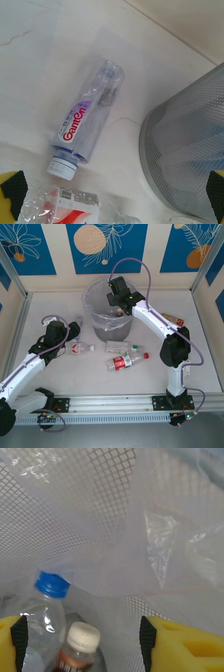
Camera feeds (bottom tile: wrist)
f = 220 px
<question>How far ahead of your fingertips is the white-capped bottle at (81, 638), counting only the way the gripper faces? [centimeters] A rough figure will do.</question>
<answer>Around 8 cm.</answer>
